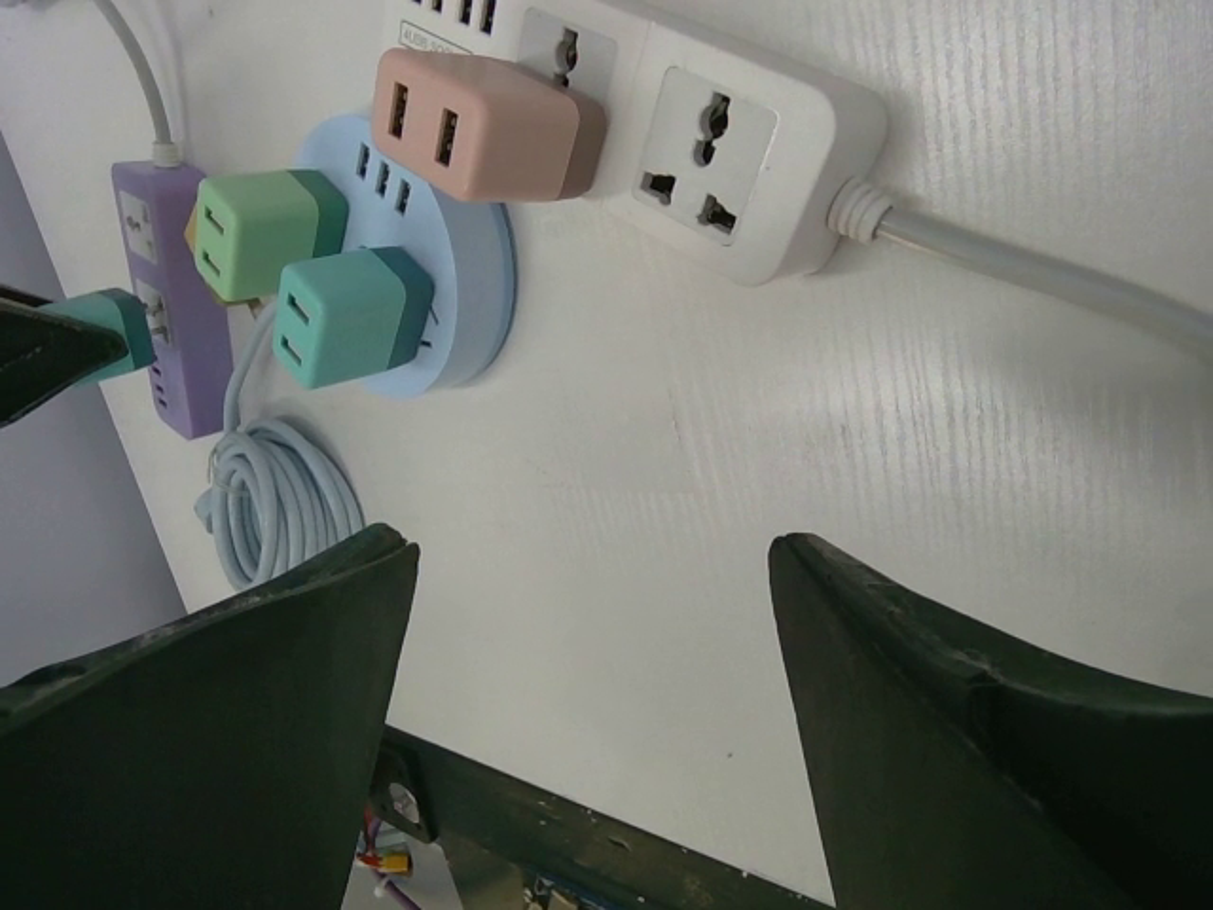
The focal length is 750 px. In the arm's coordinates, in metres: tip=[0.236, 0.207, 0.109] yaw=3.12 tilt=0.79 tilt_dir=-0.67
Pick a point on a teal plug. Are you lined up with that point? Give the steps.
Teal plug: at (351, 317)
Spot straight below the gripper: (802, 405)
Offset right in the image ≈ -0.128 m
Offset up in the image ≈ 0.017 m
Image right, in the arm's axes = (cos(yaw), sin(yaw)) = (cos(3.12), sin(3.12)) = (-1.000, 0.022)
Image up, in the arm's axes = (-sin(yaw), cos(yaw)) = (-0.022, -1.000)
Move = offset right × image right + offset up × image up = -0.128 × (-1.000, 0.022) + 0.017 × (-0.022, -1.000) = (0.128, -0.020) m
New position = tip + move = (0.236, 0.207) + (0.128, -0.020) = (0.364, 0.187) m
Length of the move = √(0.128² + (-0.020)²) = 0.130 m
Lined up (within 0.02 m)? 0.130 ≥ 0.02, so no
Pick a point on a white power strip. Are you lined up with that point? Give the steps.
White power strip: at (734, 141)
Spot straight below the gripper: (802, 405)
Offset right in the image ≈ -0.013 m
Offset up in the image ≈ 0.073 m
Image right, in the arm's axes = (cos(yaw), sin(yaw)) = (cos(3.12), sin(3.12)) = (-1.000, 0.022)
Image up, in the arm's axes = (-sin(yaw), cos(yaw)) = (-0.022, -1.000)
Move = offset right × image right + offset up × image up = -0.013 × (-1.000, 0.022) + 0.073 × (-0.022, -1.000) = (0.011, -0.073) m
New position = tip + move = (0.236, 0.207) + (0.011, -0.073) = (0.247, 0.134) m
Length of the move = √(0.011² + (-0.073)²) = 0.074 m
Lined up (within 0.02 m)? 0.074 ≥ 0.02, so no
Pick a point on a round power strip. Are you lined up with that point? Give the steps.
Round power strip: at (461, 241)
Spot straight below the gripper: (802, 405)
Offset right in the image ≈ -0.117 m
Offset up in the image ≈ 0.037 m
Image right, in the arm's axes = (cos(yaw), sin(yaw)) = (cos(3.12), sin(3.12)) = (-1.000, 0.022)
Image up, in the arm's axes = (-sin(yaw), cos(yaw)) = (-0.022, -1.000)
Move = offset right × image right + offset up × image up = -0.117 × (-1.000, 0.022) + 0.037 × (-0.022, -1.000) = (0.116, -0.040) m
New position = tip + move = (0.236, 0.207) + (0.116, -0.040) = (0.352, 0.167) m
Length of the move = √(0.116² + (-0.040)²) = 0.123 m
Lined up (within 0.02 m)? 0.123 ≥ 0.02, so no
